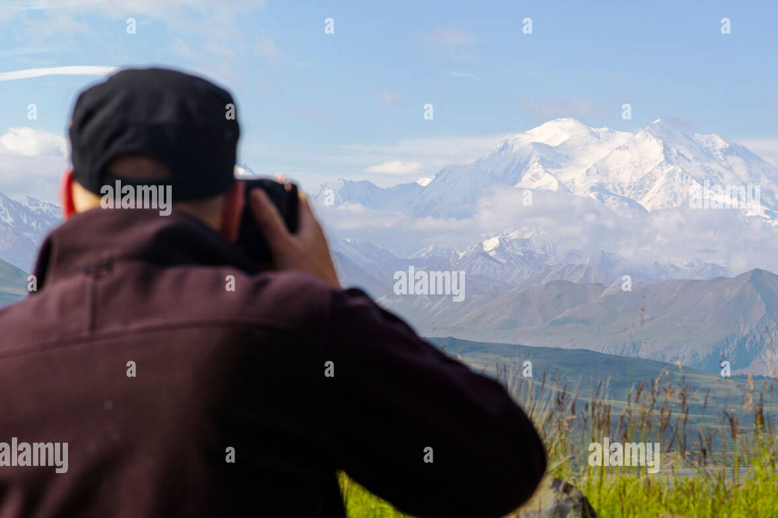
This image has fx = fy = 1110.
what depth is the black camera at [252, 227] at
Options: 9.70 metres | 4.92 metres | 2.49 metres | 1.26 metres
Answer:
1.26 metres
